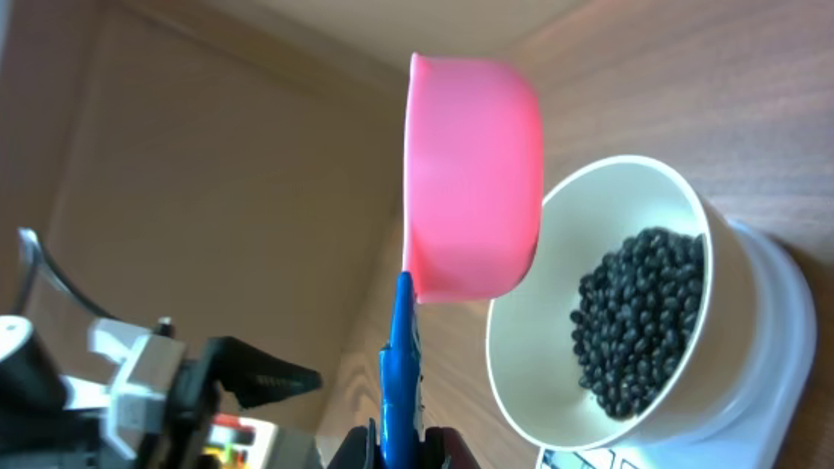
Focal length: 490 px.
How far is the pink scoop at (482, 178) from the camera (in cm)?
12.9
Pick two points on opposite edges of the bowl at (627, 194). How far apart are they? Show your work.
Actual size ~ 14.9 cm
Opposite edges: (561, 448), (693, 187)
Apparent size = sqrt((693 - 561)**2 + (448 - 187)**2) = 292 px
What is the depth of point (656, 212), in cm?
29.7
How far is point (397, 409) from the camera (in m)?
0.080
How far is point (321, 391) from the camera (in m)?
1.071
